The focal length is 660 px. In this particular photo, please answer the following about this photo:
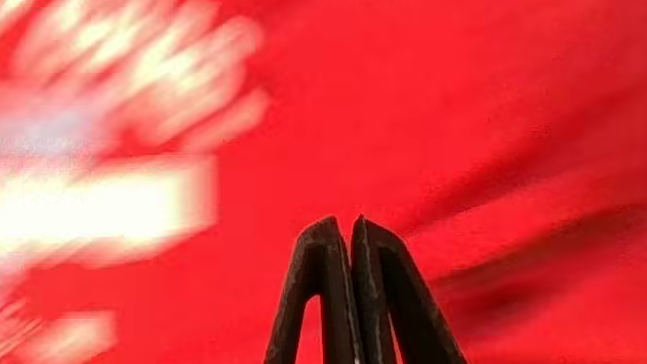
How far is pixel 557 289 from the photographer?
0.550 ft

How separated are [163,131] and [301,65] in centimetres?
4.5

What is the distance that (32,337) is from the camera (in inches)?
7.58

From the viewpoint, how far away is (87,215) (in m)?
0.196

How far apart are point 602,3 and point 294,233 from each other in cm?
9.9

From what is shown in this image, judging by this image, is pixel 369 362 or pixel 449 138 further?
pixel 449 138

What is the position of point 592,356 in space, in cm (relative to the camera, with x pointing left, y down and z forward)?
(-6.6, 4.3, 16.3)

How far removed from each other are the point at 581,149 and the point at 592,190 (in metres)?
0.011

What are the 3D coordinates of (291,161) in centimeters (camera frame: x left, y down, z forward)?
(0.9, -0.5, 18.8)

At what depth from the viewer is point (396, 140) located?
184mm

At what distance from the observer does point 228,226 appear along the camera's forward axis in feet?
0.628

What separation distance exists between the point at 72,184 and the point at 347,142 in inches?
3.30

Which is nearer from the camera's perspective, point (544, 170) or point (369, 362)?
point (369, 362)

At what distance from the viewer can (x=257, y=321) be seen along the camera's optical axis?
18.8 centimetres

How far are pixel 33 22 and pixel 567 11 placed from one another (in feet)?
0.501

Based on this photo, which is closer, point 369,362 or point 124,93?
point 369,362

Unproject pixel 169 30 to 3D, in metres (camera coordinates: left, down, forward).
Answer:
(0.046, -0.044, 0.197)

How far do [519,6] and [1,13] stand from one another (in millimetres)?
151

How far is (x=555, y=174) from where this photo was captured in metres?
0.177

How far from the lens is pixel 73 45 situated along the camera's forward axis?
0.200 m

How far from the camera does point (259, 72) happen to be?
0.191 m
